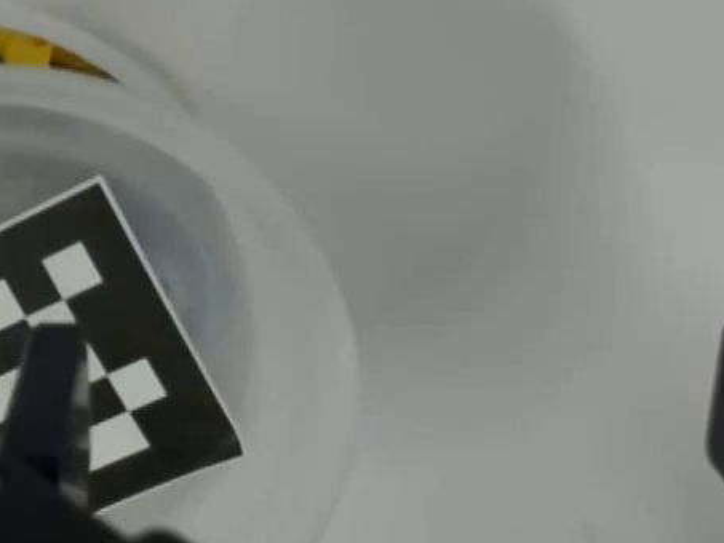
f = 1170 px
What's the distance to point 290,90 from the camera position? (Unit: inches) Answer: I'd say 10.8 inches.
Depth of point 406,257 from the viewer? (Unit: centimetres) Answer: Roughly 28.9 centimetres.
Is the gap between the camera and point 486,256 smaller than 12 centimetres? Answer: No.
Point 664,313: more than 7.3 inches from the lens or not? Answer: Yes.
